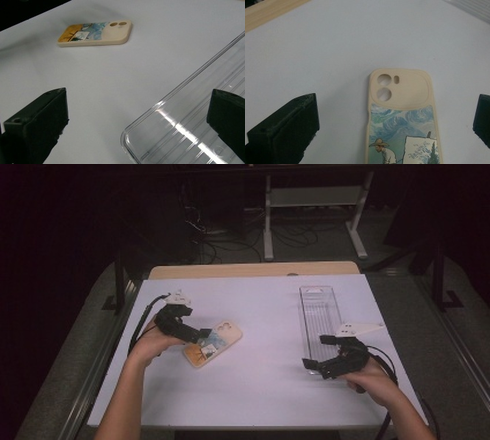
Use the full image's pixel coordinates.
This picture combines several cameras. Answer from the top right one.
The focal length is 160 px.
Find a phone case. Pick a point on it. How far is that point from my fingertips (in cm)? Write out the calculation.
Where the fingertips would meet: at (395, 99), depth ≈ 11.4 cm
Phone case: at (401, 125), depth ≈ 18.6 cm
Forward = object depth − fingertip depth = 18.6 − 11.4 = 7.2 cm
Right of the fingertips ≈ 1.3 cm
Down from the fingertips ≈ 3.6 cm
Straight-line distance = √(forward² + right² + down²) = √(7.2² + 1.3² + 3.6²) = 8.2 cm
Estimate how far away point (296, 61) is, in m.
0.231
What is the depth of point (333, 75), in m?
0.224
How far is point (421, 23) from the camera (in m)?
0.282
